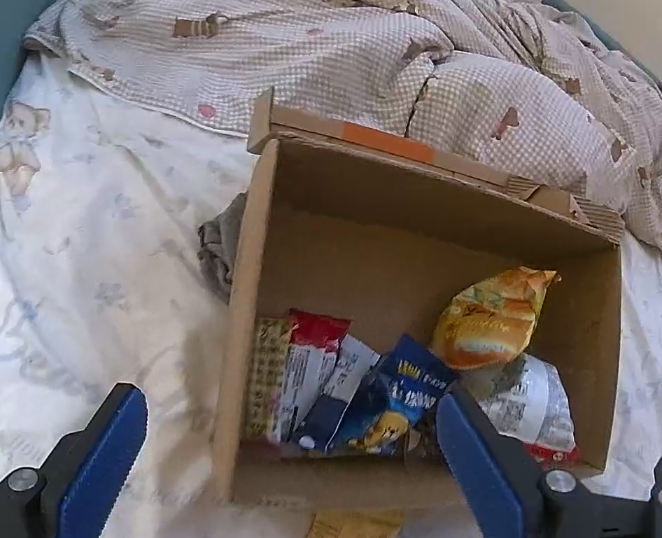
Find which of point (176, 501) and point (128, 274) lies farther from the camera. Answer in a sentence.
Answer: Out of point (176, 501) and point (128, 274), the one further from the camera is point (128, 274).
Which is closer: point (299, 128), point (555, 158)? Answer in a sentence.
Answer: Of point (299, 128) and point (555, 158), the lower depth value goes to point (299, 128).
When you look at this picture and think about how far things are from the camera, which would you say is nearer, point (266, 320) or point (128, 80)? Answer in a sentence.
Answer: For point (266, 320) versus point (128, 80), closer to the camera is point (266, 320).
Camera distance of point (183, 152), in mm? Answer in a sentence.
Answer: The image puts point (183, 152) at a depth of 416 millimeters.
